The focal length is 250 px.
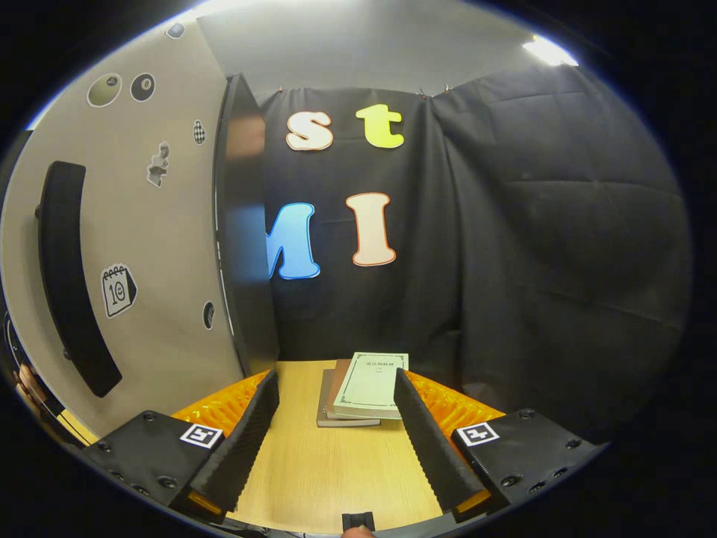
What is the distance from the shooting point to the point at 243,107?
34.3 centimetres

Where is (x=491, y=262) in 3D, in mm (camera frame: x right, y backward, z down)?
(429, -677, -25)

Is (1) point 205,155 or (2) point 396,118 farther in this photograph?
(2) point 396,118

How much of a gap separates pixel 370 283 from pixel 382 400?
1.505 feet

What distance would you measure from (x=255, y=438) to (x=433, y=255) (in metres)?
0.820

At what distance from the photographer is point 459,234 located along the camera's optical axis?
2.527 feet

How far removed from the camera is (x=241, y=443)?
2.37 inches

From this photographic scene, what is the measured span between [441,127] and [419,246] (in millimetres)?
590

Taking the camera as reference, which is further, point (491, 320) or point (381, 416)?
point (491, 320)

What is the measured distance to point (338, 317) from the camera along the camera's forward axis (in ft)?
2.670

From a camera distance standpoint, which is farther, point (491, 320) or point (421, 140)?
point (421, 140)

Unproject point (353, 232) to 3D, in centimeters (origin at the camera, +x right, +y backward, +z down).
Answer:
(-1.5, -80.7, -14.1)

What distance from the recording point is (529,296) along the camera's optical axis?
0.569 m

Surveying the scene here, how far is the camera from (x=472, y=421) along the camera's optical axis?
2.94 inches

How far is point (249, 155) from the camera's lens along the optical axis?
442 millimetres

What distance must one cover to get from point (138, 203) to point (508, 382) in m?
0.968

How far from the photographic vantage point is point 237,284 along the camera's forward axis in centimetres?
36.6
